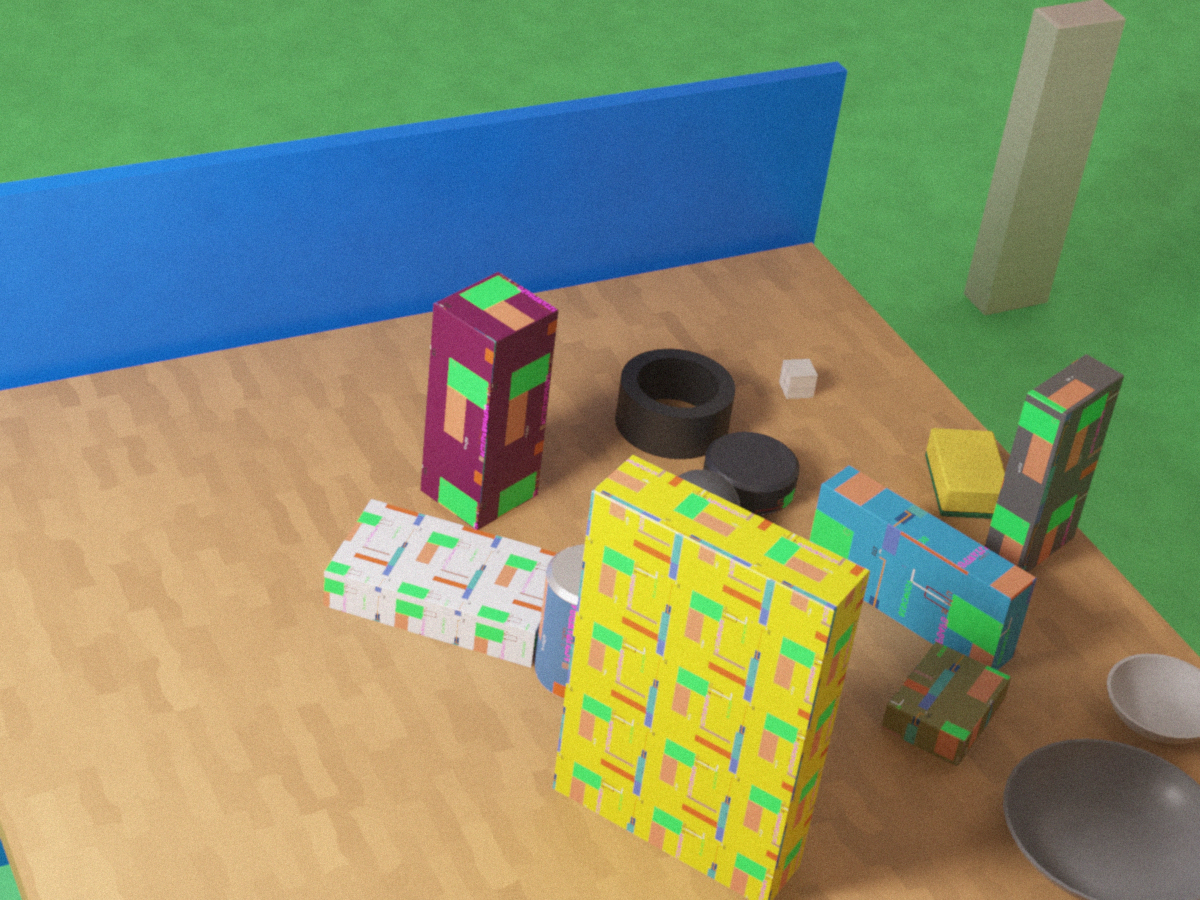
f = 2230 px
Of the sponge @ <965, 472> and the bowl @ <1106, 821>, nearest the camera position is the bowl.
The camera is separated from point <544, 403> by 6.3 feet.
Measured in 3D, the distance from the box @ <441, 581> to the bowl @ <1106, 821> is 1.8 feet.
